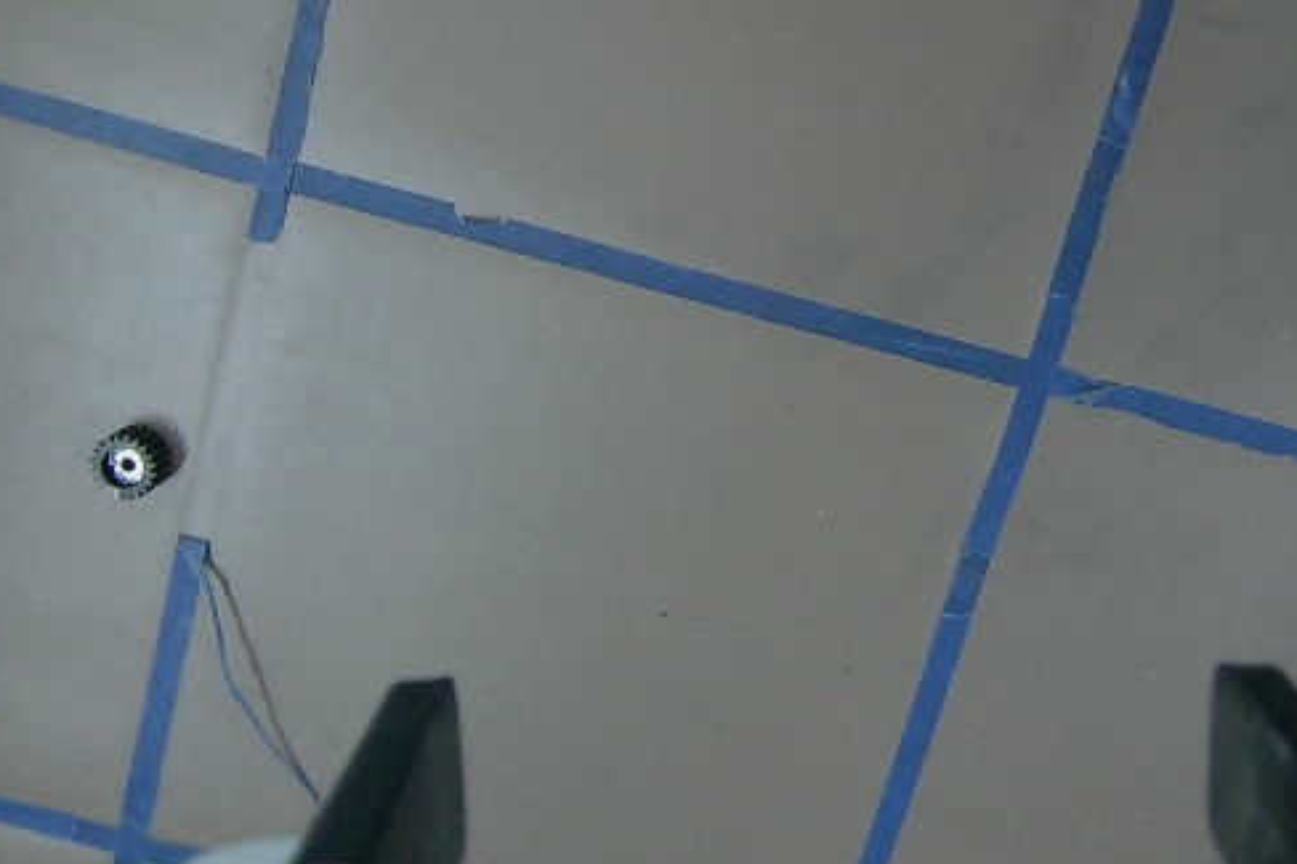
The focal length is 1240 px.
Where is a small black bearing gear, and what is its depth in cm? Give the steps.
Position in the image: (136, 455)
Endpoints: (101, 482), (170, 436)
Size in pixels = √((170 − 101)² + (482 − 436)²) = 83 px
Actual size ≈ 2.5 cm
Depth = focal length × actual size ÷ size in pixels = 1240 × 2.5 ÷ 83 = 37.3 cm
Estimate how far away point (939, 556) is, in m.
0.403
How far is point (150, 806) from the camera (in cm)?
41.7
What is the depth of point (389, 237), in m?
0.384
